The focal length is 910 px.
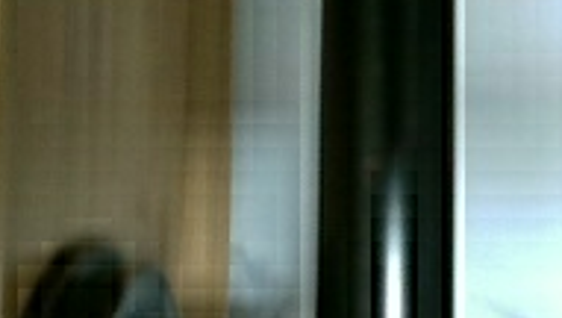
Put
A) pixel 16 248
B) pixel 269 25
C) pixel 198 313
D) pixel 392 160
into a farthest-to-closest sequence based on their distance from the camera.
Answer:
1. pixel 269 25
2. pixel 198 313
3. pixel 392 160
4. pixel 16 248

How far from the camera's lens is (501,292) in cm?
21.7

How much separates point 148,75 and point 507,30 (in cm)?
9.7

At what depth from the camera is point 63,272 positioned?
128 mm

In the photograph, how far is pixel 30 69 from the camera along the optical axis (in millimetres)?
114

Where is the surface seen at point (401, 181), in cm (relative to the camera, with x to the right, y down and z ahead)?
(1.8, 0.3, 13.2)

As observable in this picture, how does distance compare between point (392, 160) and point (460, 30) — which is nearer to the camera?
point (392, 160)

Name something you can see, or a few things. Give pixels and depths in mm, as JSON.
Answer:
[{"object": "black bar handle", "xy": [389, 125], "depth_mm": 133}]

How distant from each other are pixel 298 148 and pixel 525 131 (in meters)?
0.056

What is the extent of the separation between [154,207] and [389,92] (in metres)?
0.059

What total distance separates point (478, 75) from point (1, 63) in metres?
0.144

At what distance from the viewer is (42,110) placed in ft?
0.393

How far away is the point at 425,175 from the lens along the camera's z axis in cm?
13.3

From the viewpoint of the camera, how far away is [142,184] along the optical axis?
165 millimetres

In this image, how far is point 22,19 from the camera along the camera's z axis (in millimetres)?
109

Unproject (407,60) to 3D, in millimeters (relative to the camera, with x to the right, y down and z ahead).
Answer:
(19, -15, 133)

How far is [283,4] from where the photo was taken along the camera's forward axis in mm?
228

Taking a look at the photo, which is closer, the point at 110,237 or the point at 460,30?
the point at 110,237
